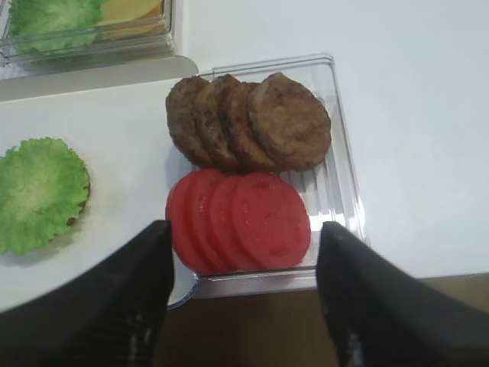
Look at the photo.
Q: aim check on the top slice @ 271,219, tolerance 0.04 meters
Return a boolean.
A: False
Q: Is the tomato box @ 343,183 at a distance of less than 0.3 meters from the tips of the gripper fingers? Return a boolean.
A: True
Q: If the hand keeps moving straight where it points, how far until the fingertips are level with the ruffled green lettuce round @ 38,193?
A: 0.218 meters
